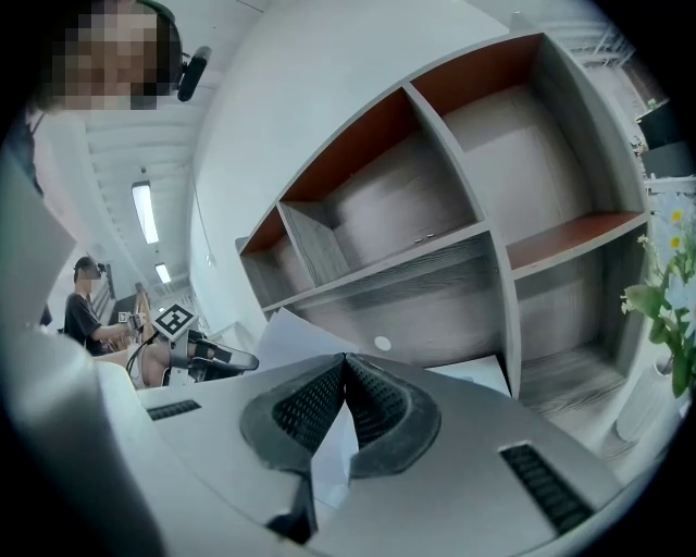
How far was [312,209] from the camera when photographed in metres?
0.391

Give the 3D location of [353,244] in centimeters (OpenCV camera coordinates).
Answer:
(1.2, -7.8, 40.6)

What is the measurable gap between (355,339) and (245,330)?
102.8cm

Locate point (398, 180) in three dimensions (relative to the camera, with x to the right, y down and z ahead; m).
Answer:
(0.102, -0.197, 0.304)

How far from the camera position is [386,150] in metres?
0.293

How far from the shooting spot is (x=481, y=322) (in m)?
0.285

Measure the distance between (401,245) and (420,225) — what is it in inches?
2.23

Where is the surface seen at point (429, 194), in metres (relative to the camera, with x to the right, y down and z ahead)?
(0.154, -0.157, 0.282)

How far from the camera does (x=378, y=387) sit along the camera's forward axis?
0.077 m

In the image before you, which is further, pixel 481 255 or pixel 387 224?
pixel 387 224

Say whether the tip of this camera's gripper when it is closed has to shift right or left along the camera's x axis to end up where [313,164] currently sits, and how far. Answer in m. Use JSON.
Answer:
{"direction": "left", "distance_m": 0.056}

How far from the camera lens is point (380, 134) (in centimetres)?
23.6

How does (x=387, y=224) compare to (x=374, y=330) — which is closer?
(x=387, y=224)

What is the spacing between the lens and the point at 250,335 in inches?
41.75

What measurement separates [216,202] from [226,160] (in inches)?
11.83

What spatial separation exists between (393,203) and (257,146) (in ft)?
1.981

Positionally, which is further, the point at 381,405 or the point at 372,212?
the point at 372,212

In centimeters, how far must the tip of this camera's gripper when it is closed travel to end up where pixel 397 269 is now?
27.2

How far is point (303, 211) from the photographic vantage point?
14.42 inches

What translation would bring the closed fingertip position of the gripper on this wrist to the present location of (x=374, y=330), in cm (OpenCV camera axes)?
(7.8, 10.1, 33.8)

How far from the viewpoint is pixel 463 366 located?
0.951 feet

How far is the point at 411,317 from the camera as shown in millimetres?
374

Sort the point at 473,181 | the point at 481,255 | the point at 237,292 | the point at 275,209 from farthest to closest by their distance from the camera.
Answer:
the point at 237,292
the point at 275,209
the point at 481,255
the point at 473,181

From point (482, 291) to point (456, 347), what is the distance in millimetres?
151

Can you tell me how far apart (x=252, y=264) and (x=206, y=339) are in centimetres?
36.5

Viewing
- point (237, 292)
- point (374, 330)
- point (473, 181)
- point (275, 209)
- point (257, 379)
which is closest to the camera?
point (257, 379)

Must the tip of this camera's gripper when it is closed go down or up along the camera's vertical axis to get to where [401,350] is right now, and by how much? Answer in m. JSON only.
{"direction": "down", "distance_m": 0.154}
